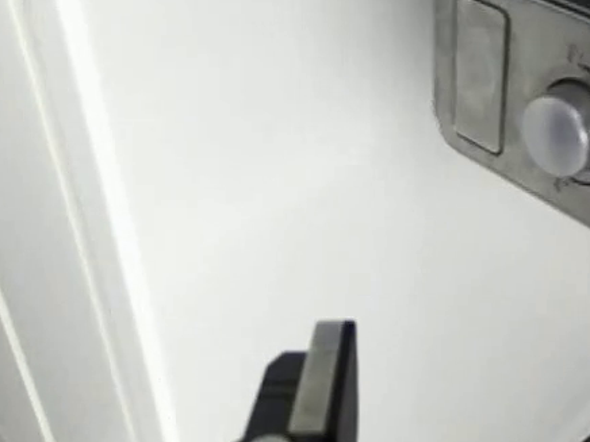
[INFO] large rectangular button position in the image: x=482, y=75
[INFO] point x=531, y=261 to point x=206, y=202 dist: 20.7 centimeters.
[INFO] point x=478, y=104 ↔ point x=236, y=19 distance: 9.1 centimeters.
